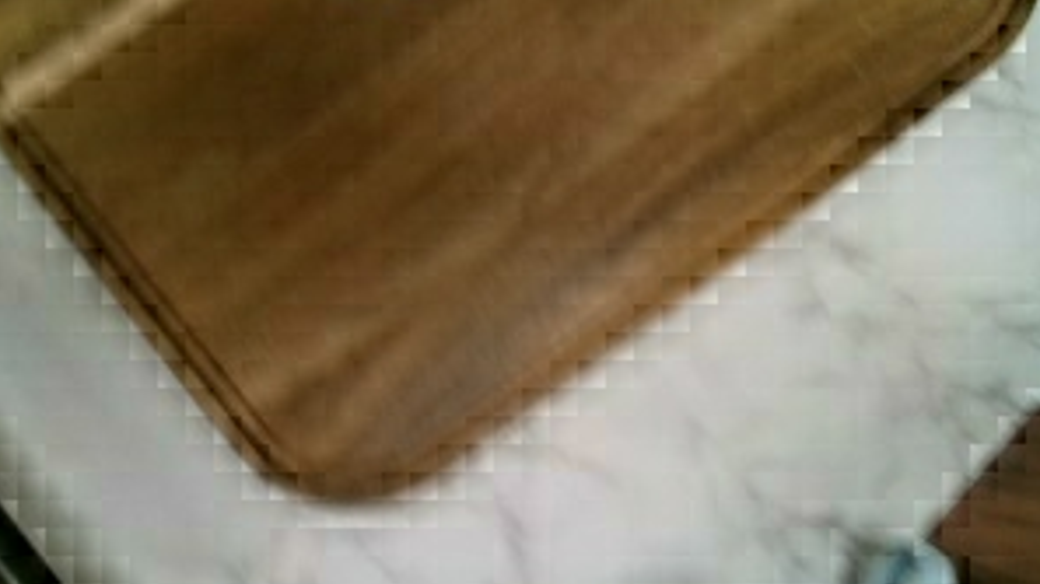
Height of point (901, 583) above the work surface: 2.0 centimetres.
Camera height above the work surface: 44.0 centimetres.
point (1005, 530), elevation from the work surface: 3.9 centimetres.
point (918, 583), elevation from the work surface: 2.7 centimetres.
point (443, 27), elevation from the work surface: 1.5 centimetres.
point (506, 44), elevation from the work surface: 1.5 centimetres.
